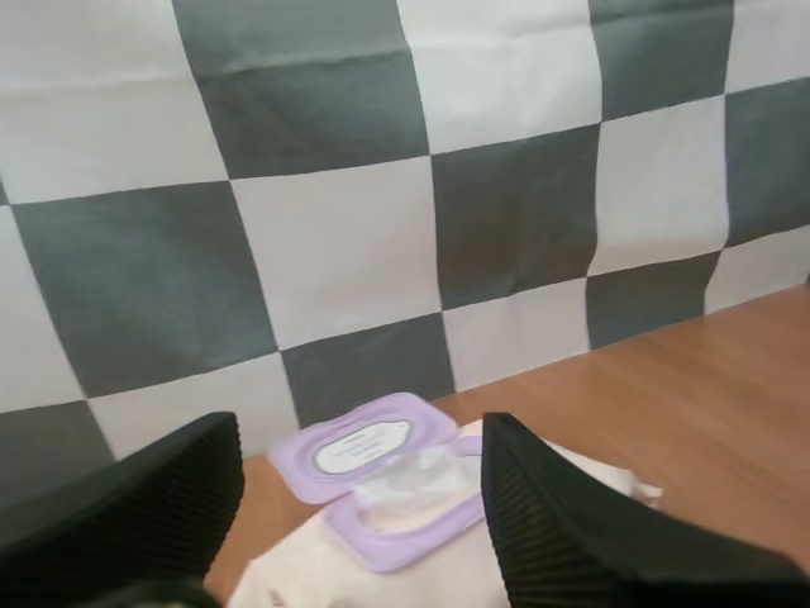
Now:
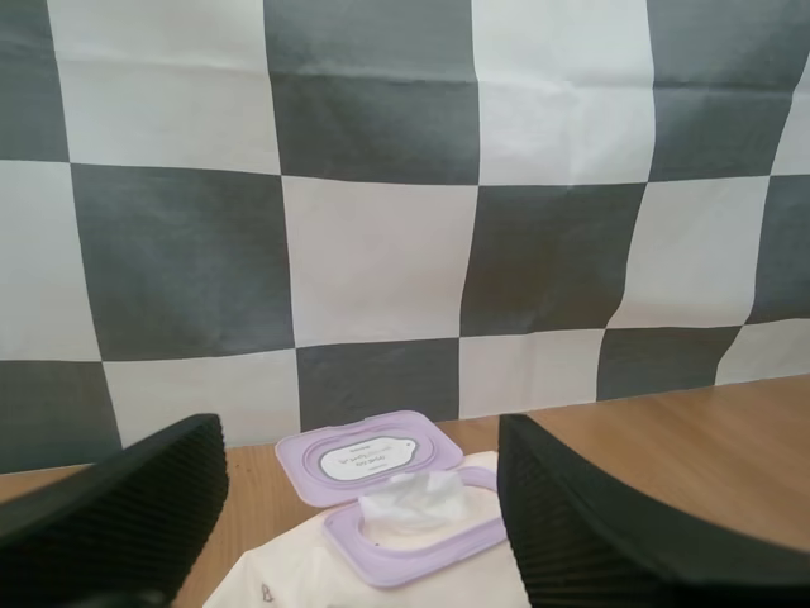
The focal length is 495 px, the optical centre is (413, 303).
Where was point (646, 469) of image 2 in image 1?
[647, 408]
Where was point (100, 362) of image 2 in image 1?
[84, 401]
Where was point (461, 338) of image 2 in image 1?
[443, 312]
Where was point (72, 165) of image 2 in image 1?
[13, 206]
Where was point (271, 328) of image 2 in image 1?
[251, 336]
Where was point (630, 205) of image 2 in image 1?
[588, 148]
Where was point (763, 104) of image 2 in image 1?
[704, 22]
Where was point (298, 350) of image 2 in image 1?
[282, 352]
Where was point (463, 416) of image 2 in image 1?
[460, 388]
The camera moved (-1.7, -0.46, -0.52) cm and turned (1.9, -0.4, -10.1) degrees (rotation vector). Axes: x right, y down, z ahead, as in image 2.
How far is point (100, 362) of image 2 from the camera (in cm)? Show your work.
Match in image 1: (84, 401)
Lens distortion: small
With the camera's turn undone = (84, 401) rotated by (-1.9, 0.4, 10.1) degrees = (74, 358)
Disparity in x = 74 − 100 = -26 px
Pixels from centre = 74 − 413 = -339 px
Depth = (focal length × move right − pixels from centre × move ahead) / disparity = (495 × (-1.7) − (-339) × (-0.52)) / (-26) = (-841.5 − 176.28) / (-26) = -1017.78 / (-26) = 39.1 cm
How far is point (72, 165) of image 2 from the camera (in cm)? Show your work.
Match in image 1: (13, 206)
Lens distortion: small
With the camera's turn undone = (13, 206) rotated by (-1.9, 0.4, 10.1) degrees = (43, 156)
Disparity in x = 43 − 72 = -29 px
Pixels from centre = 43 − 413 = -370 px
Depth = (focal length × move right − pixels from centre × move ahead) / disparity = (495 × (-1.7) − (-370) × (-0.52)) / (-29) = (-841.5 − 192.4) / (-29) = -1033.9 / (-29) = 35.7 cm
